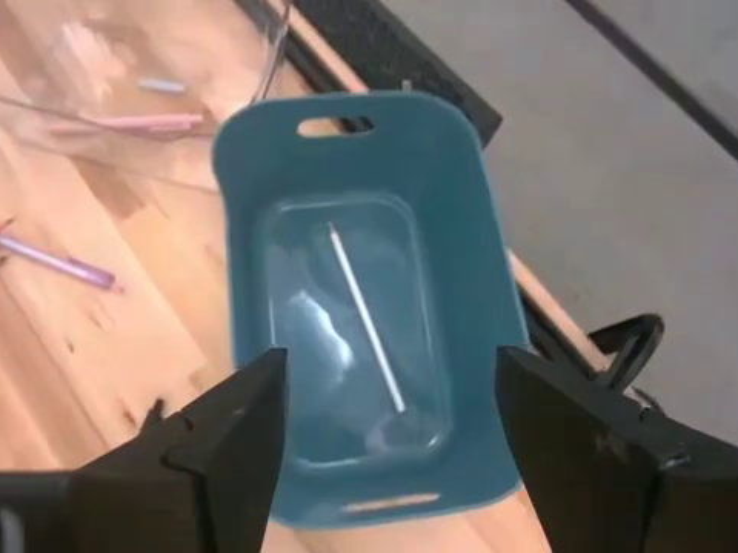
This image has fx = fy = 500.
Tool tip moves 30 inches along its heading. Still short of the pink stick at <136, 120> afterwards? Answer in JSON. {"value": false}
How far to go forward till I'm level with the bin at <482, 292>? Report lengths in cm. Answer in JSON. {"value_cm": 23.7}
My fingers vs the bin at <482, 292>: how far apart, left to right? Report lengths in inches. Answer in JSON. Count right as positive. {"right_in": 3.5}
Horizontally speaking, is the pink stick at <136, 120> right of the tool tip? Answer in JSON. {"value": false}
